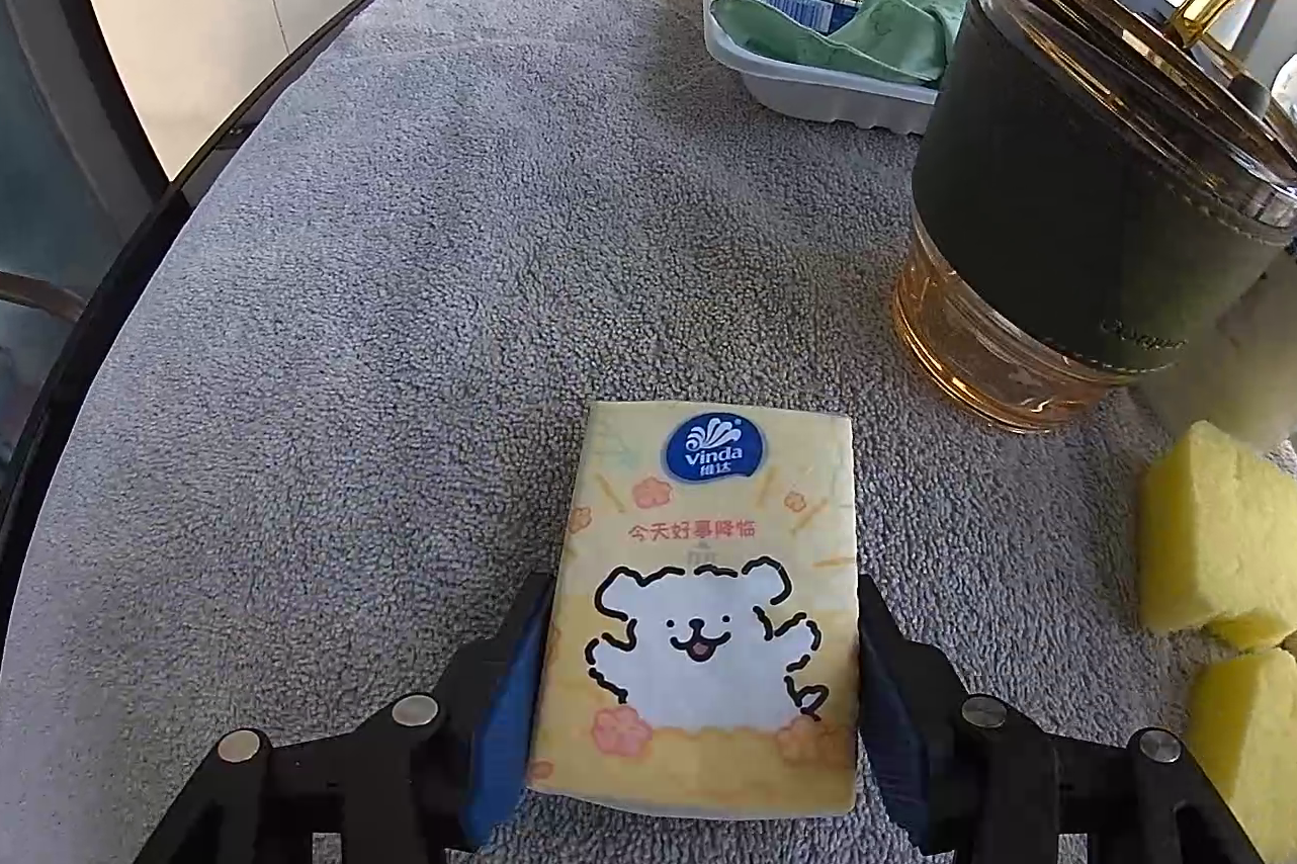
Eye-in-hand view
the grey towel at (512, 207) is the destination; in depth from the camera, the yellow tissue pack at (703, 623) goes farther
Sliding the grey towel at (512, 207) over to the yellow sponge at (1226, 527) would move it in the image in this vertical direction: down.
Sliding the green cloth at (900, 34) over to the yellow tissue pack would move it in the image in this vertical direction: down.
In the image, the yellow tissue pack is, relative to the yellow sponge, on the left.
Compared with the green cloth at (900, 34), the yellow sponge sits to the right in the photo.
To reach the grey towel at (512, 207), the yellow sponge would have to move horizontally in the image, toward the left.
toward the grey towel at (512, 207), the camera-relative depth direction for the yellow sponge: farther
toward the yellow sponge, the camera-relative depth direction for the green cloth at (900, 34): closer
